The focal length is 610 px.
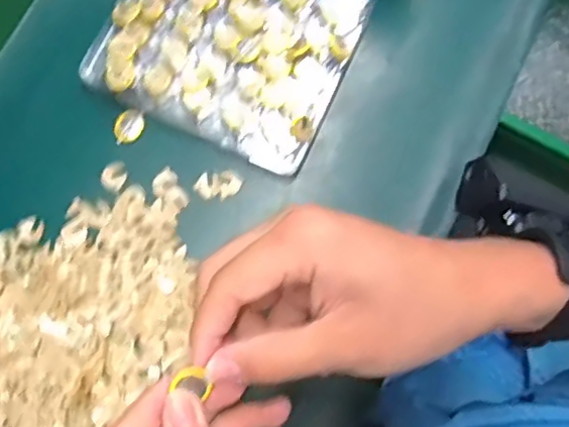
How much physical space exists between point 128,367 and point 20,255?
0.358 feet

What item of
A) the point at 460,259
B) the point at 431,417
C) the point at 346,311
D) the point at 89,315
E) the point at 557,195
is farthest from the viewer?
the point at 431,417

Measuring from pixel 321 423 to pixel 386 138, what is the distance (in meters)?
0.219

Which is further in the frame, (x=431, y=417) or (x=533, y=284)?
(x=431, y=417)

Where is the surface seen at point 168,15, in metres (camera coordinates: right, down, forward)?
(-0.087, -0.148, 0.441)

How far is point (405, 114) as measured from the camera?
0.468 metres

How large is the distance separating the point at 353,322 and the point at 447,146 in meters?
0.224

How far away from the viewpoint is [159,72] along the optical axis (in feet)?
1.395

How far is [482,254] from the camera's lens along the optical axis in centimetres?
31.1

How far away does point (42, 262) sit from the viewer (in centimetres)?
41.1

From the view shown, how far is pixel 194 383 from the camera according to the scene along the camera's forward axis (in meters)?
0.289

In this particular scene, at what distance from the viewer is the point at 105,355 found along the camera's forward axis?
1.301 ft

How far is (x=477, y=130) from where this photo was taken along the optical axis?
455 millimetres

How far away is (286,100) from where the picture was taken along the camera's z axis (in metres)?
0.428

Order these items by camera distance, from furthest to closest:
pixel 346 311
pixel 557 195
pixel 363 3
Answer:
pixel 363 3, pixel 557 195, pixel 346 311

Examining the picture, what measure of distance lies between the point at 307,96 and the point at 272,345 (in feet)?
0.688

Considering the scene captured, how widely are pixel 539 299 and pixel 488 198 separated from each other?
69mm

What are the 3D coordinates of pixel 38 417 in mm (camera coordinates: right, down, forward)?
(-159, 131, 386)

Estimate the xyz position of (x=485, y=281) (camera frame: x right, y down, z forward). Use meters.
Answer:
(0.093, 0.031, 0.298)

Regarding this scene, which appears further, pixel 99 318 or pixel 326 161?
pixel 326 161

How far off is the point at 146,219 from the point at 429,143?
214 millimetres

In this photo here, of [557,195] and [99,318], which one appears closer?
[557,195]

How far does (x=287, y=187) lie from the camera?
1.445 ft
